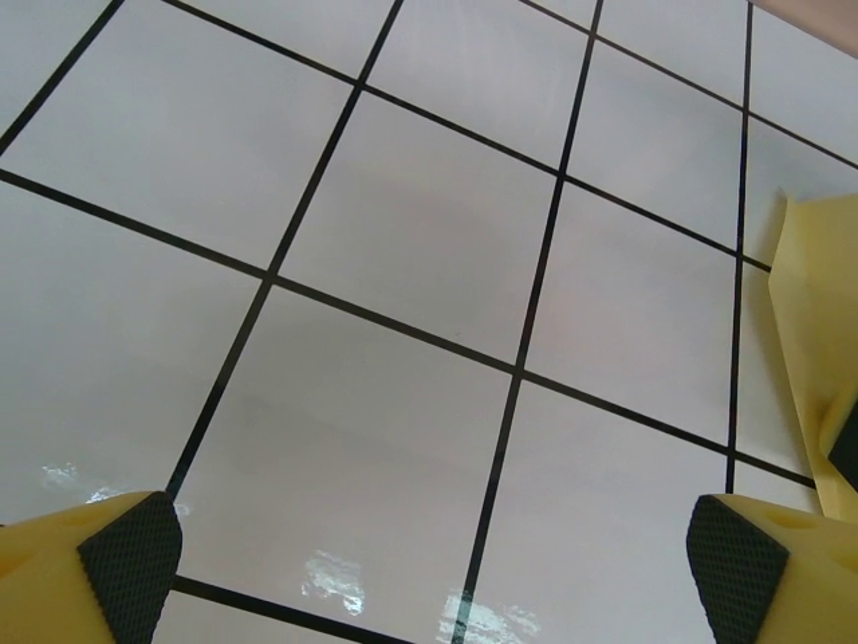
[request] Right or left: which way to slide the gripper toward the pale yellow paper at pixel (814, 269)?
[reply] right
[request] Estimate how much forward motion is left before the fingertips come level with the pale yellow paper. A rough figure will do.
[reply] 18 centimeters
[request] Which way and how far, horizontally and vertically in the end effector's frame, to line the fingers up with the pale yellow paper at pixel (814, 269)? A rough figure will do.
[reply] right 20 centimeters / down 2 centimeters
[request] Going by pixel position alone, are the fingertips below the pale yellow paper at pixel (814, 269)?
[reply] yes
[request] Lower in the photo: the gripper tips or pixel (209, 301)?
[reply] the gripper tips
